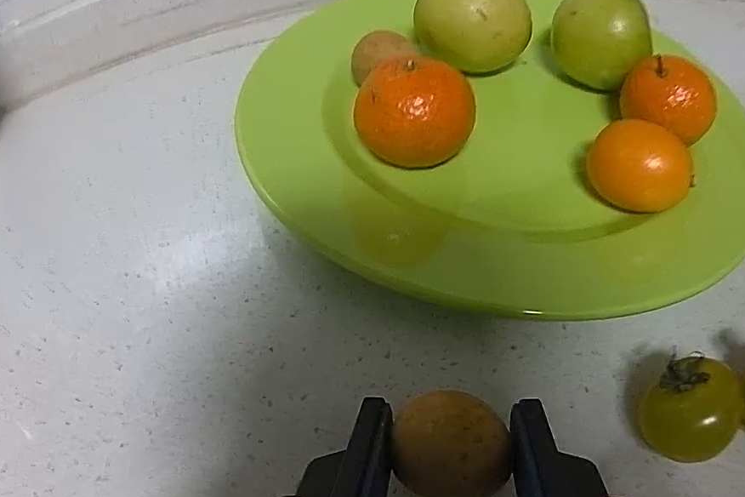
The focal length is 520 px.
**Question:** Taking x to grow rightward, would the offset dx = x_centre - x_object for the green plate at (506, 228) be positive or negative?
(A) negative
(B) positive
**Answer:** A

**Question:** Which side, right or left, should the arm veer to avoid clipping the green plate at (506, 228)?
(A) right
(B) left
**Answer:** B

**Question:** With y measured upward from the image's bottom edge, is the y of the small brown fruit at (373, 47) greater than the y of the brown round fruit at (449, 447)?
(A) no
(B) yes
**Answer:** B

